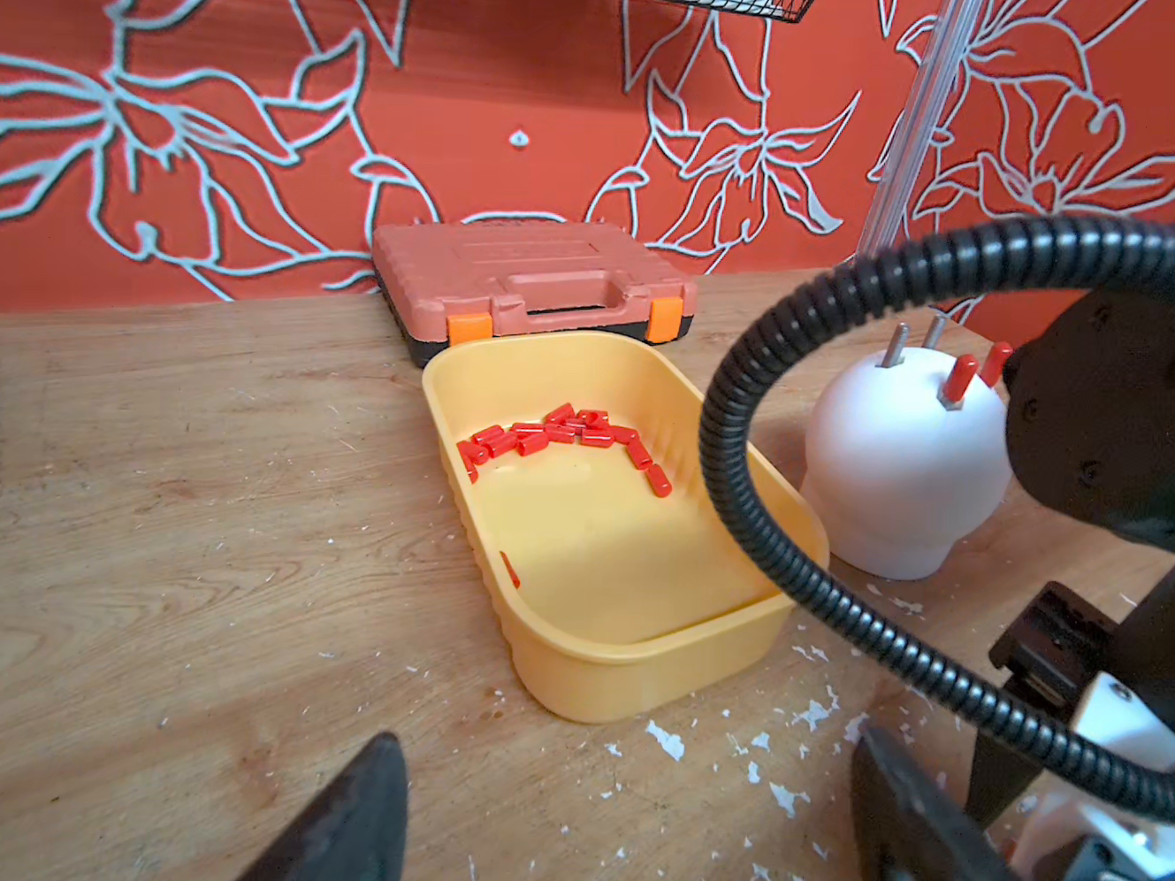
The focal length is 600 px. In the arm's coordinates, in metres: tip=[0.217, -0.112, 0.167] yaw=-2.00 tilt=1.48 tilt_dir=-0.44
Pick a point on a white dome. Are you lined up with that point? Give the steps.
White dome: at (902, 478)
Where the gripper would land if lowered vertically: below the image
Offset right in the image: about 0.168 m
Offset up in the image: about 0.212 m
Image right, in the arm's axes = (cos(yaw), sin(yaw)) = (cos(-2.00), sin(-2.00)) = (-0.416, -0.909)
Image up, in the arm's axes = (-sin(yaw), cos(yaw)) = (0.909, -0.416)
Move = offset right * image right + offset up * image up = 0.168 * (-0.416, -0.909) + 0.212 * (0.909, -0.416) = (0.123, -0.241) m
Goal = tip + move = (0.217, -0.112) + (0.123, -0.241) = (0.340, -0.353) m
Distance to move = sqrt(0.123^2 + (-0.241)^2) = 0.271 m
Lined up (within 0.02 m)? 0.271 >= 0.02, so no
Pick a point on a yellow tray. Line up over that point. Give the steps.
Yellow tray: at (591, 681)
Where the gripper would land if lowered vertically: below the image
Offset right in the image: about 0.002 m
Offset up in the image: about 0.096 m
Image right, in the arm's axes = (cos(yaw), sin(yaw)) = (cos(-2.00), sin(-2.00)) = (-0.416, -0.909)
Image up, in the arm's axes = (-sin(yaw), cos(yaw)) = (0.909, -0.416)
Move = offset right * image right + offset up * image up = 0.002 * (-0.416, -0.909) + 0.096 * (0.909, -0.416) = (0.086, -0.042) m
Goal = tip + move = (0.217, -0.112) + (0.086, -0.042) = (0.303, -0.154) m
Distance to move = sqrt(0.086^2 + (-0.042)^2) = 0.096 m
Lined up to begin with (within 0.02 m)? 0.096 >= 0.02, so no
